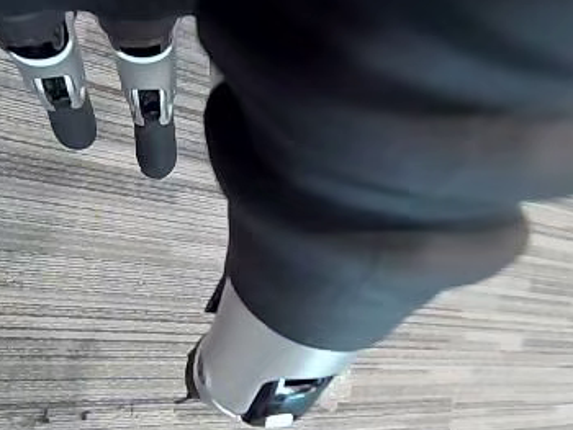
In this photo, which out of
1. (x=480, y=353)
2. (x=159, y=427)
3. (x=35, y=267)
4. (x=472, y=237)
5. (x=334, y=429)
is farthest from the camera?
(x=480, y=353)

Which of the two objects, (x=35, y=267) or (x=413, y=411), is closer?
(x=35, y=267)

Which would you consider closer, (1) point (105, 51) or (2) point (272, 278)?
(2) point (272, 278)

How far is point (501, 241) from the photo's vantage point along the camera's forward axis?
0.091 meters

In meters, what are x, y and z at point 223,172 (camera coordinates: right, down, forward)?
(-0.011, -0.007, 0.085)

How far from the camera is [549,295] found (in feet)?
3.680

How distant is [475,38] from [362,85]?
0.040 ft

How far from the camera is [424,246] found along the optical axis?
0.081m

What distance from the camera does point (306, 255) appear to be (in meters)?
0.083

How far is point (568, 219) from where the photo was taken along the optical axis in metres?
1.151

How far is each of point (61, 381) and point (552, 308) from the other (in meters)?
0.993

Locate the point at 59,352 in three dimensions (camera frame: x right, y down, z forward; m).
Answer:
(-0.272, 0.166, 0.561)

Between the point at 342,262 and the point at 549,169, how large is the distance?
0.100 feet

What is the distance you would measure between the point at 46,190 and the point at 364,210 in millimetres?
553

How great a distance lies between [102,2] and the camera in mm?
86

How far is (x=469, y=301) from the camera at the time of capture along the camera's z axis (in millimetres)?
988

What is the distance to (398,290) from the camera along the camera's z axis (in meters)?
0.088

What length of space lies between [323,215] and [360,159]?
0.042 feet

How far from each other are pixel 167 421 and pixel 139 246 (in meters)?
0.241

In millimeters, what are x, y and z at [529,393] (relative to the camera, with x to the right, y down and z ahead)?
(488, 368, 1096)

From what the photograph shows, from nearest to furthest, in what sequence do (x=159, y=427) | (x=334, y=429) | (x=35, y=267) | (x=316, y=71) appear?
(x=316, y=71) < (x=35, y=267) < (x=159, y=427) < (x=334, y=429)

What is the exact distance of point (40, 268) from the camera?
54.5 cm

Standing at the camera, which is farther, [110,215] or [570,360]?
[570,360]
